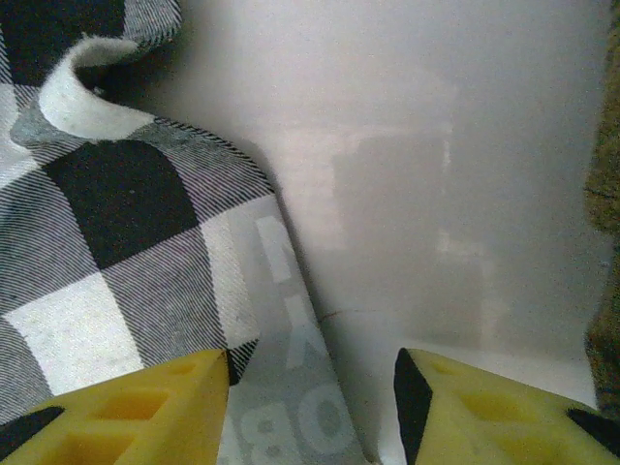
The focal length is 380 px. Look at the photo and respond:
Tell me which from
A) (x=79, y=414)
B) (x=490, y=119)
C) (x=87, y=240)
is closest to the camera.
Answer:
(x=79, y=414)

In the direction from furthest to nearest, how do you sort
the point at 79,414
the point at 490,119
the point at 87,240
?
the point at 87,240 > the point at 490,119 > the point at 79,414

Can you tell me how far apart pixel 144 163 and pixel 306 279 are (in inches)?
2.21

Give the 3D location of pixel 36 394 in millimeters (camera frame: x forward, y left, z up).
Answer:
(127, 92, -55)

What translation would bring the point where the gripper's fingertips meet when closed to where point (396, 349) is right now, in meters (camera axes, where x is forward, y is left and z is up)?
(0.008, -0.022, 0.002)

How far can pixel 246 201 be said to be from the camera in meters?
0.10

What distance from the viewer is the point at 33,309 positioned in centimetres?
12.3

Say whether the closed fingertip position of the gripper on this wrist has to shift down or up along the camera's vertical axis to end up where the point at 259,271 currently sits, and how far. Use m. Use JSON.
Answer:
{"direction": "up", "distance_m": 0.023}

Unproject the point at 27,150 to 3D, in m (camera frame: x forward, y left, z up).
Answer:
(0.114, 0.085, 0.025)

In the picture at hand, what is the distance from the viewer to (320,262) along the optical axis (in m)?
0.10

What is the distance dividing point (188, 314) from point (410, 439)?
6.8cm

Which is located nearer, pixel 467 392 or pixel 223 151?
pixel 467 392

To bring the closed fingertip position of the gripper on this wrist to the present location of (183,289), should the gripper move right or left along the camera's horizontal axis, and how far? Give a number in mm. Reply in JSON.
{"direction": "left", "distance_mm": 38}

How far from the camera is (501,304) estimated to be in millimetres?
95

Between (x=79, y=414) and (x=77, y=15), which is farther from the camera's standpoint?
(x=77, y=15)

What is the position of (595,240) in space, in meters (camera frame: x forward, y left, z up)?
(0.089, -0.068, -0.002)

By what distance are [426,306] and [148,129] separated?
3.38 inches

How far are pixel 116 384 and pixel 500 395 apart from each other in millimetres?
72

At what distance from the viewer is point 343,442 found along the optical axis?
10.7 centimetres

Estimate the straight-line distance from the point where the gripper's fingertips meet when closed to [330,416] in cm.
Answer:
2.2

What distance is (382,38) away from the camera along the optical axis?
0.09m

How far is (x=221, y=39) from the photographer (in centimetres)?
9.9

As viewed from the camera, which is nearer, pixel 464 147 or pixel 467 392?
pixel 467 392

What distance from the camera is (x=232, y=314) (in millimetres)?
109

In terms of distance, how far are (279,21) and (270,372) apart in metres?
0.09

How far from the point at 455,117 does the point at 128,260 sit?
0.323 feet

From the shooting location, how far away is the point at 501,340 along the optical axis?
0.316ft
